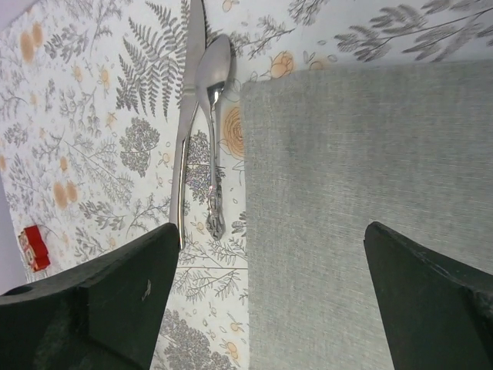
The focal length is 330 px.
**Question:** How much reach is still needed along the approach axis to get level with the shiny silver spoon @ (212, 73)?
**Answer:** 13.8 centimeters

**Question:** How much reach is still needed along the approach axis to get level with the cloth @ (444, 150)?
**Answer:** 4.5 centimeters

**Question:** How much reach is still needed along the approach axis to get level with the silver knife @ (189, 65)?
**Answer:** 16.4 centimeters

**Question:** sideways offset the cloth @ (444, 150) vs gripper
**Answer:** Right by 9.0 centimeters

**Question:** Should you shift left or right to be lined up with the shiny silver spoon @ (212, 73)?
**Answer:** Left

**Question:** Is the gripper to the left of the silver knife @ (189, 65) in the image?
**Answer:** No

